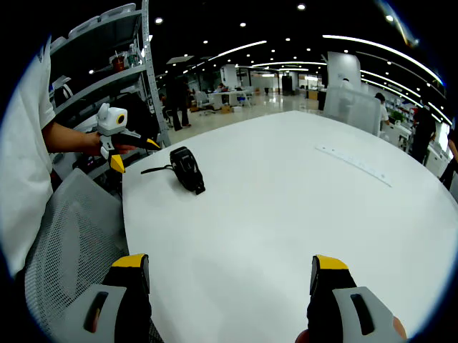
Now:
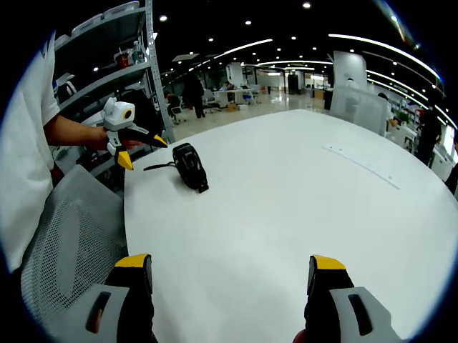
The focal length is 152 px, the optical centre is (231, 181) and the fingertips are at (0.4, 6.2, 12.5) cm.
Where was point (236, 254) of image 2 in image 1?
[233, 253]
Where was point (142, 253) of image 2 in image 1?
[140, 253]
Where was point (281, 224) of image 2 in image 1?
[276, 224]
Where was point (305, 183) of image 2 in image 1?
[299, 183]
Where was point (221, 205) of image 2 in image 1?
[218, 206]
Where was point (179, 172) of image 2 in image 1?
[177, 175]
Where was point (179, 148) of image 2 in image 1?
[177, 152]
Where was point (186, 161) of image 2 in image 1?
[183, 164]
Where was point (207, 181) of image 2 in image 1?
[203, 183]
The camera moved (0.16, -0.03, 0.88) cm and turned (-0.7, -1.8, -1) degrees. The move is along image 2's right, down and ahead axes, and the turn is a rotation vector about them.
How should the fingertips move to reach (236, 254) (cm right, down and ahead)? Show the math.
In image 1: (233, 253)
Lens distortion: small
Without the rotation = (233, 253) rotated by (0.7, 1.8, 1) degrees = (237, 251)
Disparity in y = 251 - 254 = -3 px, too small to triangulate
Depth by eye ≈ 18.8 cm
Right of the camera ≈ 0.7 cm
Down from the camera ≈ 9.9 cm
Offset = (right, down, depth) - fingertips = (0.7, 9.9, 18.8) - (0.4, 6.2, 12.5) = (0.3, 3.7, 6.3) cm
Between the fingers? no
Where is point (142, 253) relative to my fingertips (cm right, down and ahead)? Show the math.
In image 1: (140, 253)
Lens distortion: too large to triangulate
Depth by eye ≈ 19.7 cm
Right of the camera ≈ -14.4 cm
Down from the camera ≈ 11.8 cm
Offset = (right, down, depth) - fingertips = (-14.4, 11.8, 19.7) - (0.4, 6.2, 12.5) = (-14.8, 5.6, 7.2) cm
Between the fingers? no
